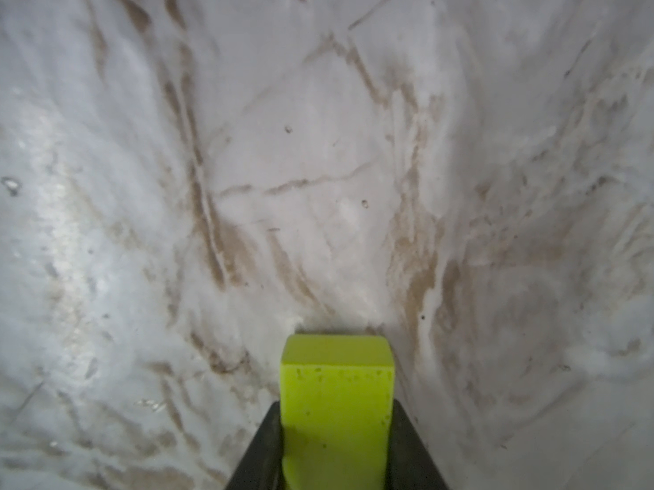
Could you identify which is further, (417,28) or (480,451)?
(480,451)

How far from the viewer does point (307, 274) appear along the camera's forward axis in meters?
0.090

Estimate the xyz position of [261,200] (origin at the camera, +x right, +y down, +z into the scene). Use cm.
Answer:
(-1.8, -1.2, 8.4)

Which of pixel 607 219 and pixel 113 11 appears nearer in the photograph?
pixel 113 11

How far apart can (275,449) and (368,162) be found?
7.6 cm

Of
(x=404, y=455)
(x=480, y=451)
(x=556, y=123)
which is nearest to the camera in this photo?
(x=404, y=455)

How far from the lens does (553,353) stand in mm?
108

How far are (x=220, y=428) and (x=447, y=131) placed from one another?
0.111 m

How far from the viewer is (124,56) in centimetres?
7.4

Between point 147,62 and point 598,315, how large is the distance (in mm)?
164

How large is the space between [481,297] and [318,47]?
0.288 feet

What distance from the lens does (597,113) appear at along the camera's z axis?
0.093m

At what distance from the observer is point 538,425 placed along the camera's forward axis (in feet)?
0.374

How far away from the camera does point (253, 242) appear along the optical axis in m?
0.086

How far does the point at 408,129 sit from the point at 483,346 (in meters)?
0.074

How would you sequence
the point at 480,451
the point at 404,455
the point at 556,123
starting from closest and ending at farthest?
the point at 404,455, the point at 556,123, the point at 480,451

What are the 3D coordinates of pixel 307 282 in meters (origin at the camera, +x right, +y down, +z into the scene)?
(-0.006, 0.010, 0.090)

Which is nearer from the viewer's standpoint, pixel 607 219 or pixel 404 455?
pixel 404 455

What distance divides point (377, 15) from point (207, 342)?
98 mm

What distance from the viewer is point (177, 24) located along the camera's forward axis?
0.243 feet

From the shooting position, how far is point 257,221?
0.279 feet

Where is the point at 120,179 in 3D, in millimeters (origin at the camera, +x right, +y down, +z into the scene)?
(-53, -16, 78)

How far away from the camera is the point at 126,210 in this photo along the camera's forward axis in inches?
3.15
